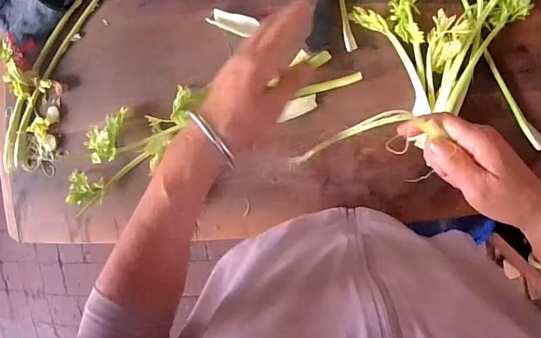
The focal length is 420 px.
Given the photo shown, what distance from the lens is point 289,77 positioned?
0.324m

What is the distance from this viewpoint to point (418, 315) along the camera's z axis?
0.256 m

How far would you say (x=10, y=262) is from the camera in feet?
5.024

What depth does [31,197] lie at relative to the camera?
665 mm

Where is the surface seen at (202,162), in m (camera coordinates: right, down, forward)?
(-0.049, -0.004, 0.302)

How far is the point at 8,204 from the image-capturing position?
2.205 ft

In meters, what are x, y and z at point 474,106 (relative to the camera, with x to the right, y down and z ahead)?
(0.292, -0.091, 0.551)

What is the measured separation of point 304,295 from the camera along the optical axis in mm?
320

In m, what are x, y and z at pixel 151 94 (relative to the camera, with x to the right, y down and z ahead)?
(-0.191, -0.113, 0.636)

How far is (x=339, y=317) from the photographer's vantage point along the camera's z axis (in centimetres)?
27.5

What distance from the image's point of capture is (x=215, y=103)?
31.5 cm

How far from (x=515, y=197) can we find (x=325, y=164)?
343 millimetres

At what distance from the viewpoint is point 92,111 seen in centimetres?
63.7
